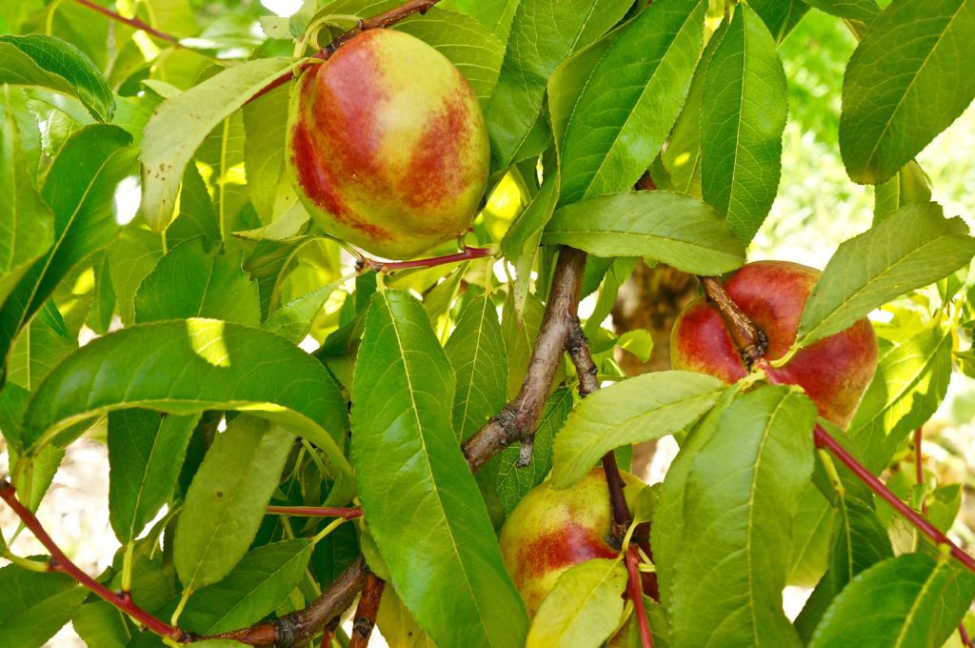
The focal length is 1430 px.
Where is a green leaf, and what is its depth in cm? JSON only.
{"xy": [196, 383], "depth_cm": 37.7}
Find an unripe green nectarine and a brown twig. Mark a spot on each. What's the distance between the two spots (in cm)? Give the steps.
Unripe green nectarine: at (388, 145), depth: about 41.8 cm
Brown twig: at (610, 458), depth: about 44.6 cm
Difference across the image: about 11.6 cm
Depth difference = 44.6 - 41.8 = 2.8 cm
Straight-line distance = sqrt(difference across the image^2 + depth difference^2) = sqrt(11.6^2 + 2.8^2) = 11.9 cm
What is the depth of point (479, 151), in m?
0.435
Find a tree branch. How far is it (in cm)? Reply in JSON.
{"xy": [537, 369], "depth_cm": 44.2}
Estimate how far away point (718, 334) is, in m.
0.459
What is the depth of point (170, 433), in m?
0.414
